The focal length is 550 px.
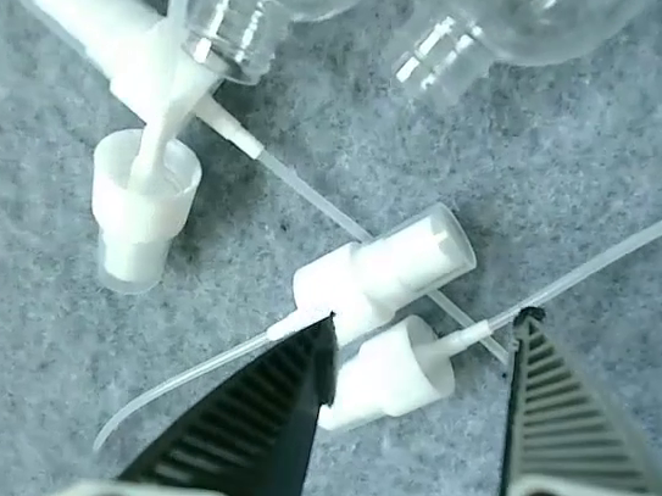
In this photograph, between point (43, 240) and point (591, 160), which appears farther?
point (43, 240)

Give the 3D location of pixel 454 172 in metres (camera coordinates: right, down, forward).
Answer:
(0.031, -0.019, 0.136)

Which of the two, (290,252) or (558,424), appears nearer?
(558,424)

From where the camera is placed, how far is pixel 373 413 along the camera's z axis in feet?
0.47

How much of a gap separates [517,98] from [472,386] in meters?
0.08

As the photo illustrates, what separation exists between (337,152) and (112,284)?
7.8cm

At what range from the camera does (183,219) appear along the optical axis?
0.486ft

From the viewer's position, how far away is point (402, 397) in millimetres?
134

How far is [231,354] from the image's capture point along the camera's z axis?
169 mm

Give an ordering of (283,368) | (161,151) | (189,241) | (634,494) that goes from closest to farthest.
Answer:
(634,494), (283,368), (161,151), (189,241)

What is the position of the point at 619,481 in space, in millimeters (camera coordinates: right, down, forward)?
(41, 33, 76)

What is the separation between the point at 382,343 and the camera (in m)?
0.14

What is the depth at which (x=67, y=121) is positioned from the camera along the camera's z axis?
0.489 feet

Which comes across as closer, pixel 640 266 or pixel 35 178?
pixel 640 266

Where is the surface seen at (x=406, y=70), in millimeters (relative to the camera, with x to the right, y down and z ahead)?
(17, -41, 126)

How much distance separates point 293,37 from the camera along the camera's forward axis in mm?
131

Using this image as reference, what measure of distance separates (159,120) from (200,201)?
1.25 inches

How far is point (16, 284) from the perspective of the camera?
6.80 inches

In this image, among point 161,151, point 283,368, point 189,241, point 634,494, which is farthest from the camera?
point 189,241

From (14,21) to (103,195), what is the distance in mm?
52

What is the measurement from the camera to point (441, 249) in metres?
0.12

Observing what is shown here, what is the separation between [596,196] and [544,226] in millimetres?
14

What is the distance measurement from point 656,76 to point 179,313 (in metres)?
0.14
